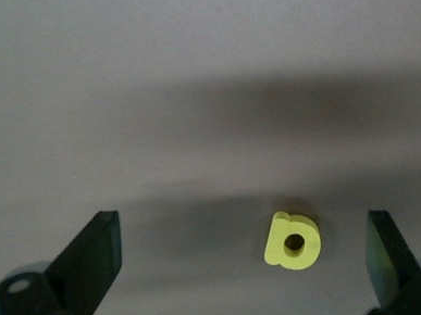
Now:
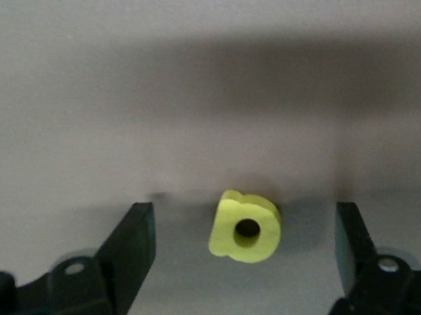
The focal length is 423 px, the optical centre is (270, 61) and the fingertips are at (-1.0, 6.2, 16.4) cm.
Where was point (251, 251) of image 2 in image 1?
[298, 260]
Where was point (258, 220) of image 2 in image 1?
[303, 235]
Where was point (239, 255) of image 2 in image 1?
[289, 264]
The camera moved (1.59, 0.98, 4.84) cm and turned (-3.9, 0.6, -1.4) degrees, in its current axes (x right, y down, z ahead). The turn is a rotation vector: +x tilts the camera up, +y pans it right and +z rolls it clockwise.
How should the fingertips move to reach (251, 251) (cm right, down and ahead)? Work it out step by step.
Match in image 1: (298, 260)
Lens distortion: small
Corrected for the turn = (298, 260) rotated by (3.9, -0.6, 1.4) degrees = (288, 226)
Disparity in x = 288 - 251 = 37 px
Pixels from centre = 288 - 270 = 18 px
Depth = (focal length * move right - pixels from centre * move ahead) / disparity = (423 * 1.59 - 18 * 4.84) / 37 = (672.57 - 87.12) / 37 = 585.45 / 37 = 15.8 cm
Right of the camera = (x - centre x) * depth / focal length = (251 - 270) * 15.8 / 423 = -0.7 cm
Down from the camera = (y - centre y) * depth / focal length = (251 - 61) * 15.8 / 423 = 7.1 cm
From the fingertips = (right, down, depth) - fingertips = (-0.7, 7.1, 15.8) - (-1.0, 6.2, 16.4) = (0.3, 0.9, -0.6) cm
Between the fingers? yes
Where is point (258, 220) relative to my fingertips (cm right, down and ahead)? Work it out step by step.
Match in image 1: (303, 235)
Lens distortion: small
Corrected for the turn = (303, 235) rotated by (3.9, -0.6, 1.4) degrees = (294, 203)
Disparity in x = 294 - 258 = 36 px
Pixels from centre = 294 - 270 = 24 px
Depth = (focal length * move right - pixels from centre * move ahead) / disparity = (423 * 1.59 - 24 * 4.84) / 36 = (672.57 - 116.16) / 36 = 556.41 / 36 = 15.5 cm
Right of the camera = (x - centre x) * depth / focal length = (258 - 270) * 15.5 / 423 = -0.4 cm
Down from the camera = (y - centre y) * depth / focal length = (220 - 61) * 15.5 / 423 = 5.8 cm
From the fingertips = (right, down, depth) - fingertips = (-0.4, 5.8, 15.5) - (-1.0, 6.2, 16.4) = (0.6, -0.4, -0.9) cm
Between the fingers? yes
